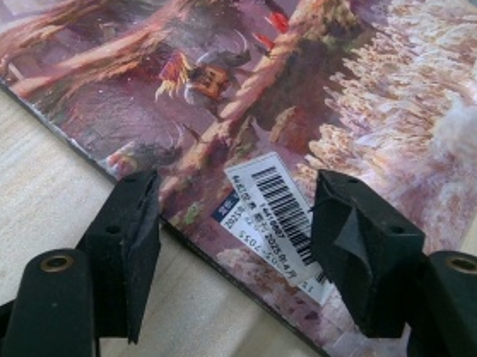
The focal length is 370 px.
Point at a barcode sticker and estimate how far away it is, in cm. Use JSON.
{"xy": [276, 207], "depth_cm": 11.6}
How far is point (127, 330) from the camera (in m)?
0.071
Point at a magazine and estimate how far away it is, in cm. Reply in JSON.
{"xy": [238, 84], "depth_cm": 13.4}
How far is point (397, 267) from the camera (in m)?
0.069
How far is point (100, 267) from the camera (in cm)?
6.8
